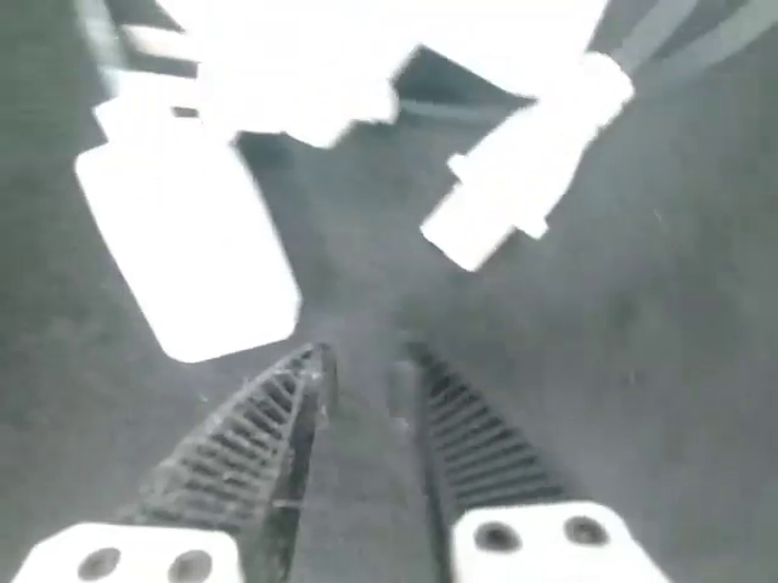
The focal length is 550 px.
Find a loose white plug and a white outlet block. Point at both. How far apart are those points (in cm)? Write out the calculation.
Loose white plug: pixel (524, 164), depth ≈ 12.3 cm
White outlet block: pixel (189, 261), depth ≈ 12.6 cm
Gap in the image plane ≈ 7.9 cm
Depth gap = 12.6 - 12.3 = 0.3 cm
Total distance = sqrt(gap in the image plane^2 + depth gap^2) = sqrt(7.9^2 + 0.3^2) = 7.9 cm
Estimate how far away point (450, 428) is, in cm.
9.9
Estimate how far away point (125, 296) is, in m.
0.146
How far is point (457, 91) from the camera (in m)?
0.128
